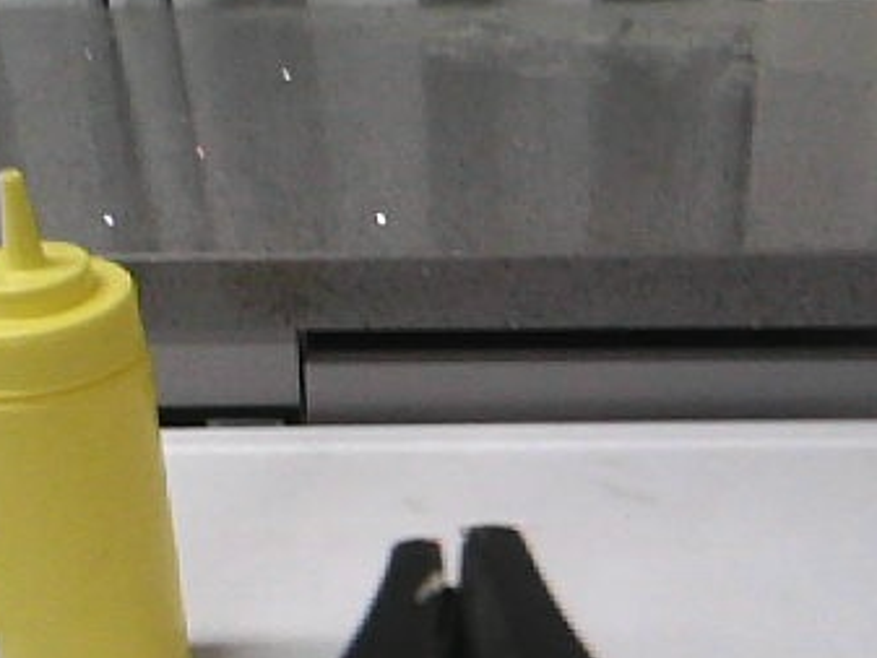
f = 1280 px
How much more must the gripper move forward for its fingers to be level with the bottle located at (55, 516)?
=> 9.3 in more.
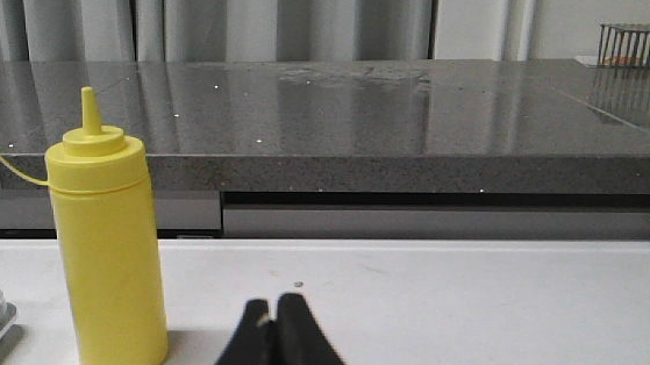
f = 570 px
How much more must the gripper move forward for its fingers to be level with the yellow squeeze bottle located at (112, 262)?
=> 8.9 in more.
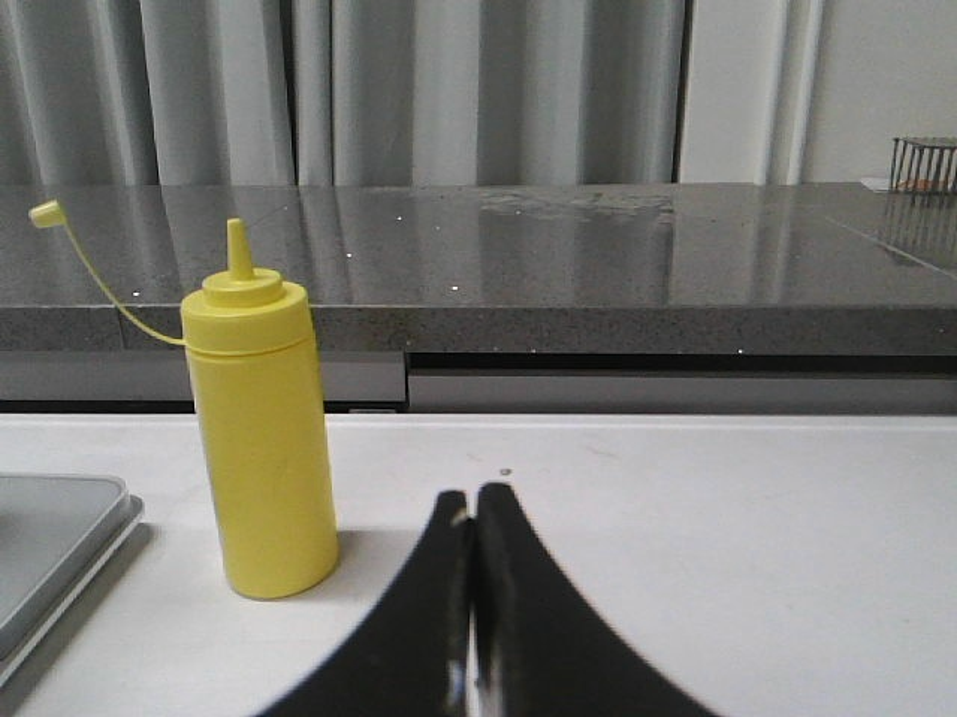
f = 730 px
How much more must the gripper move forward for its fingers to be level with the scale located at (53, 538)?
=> 9.4 in more.
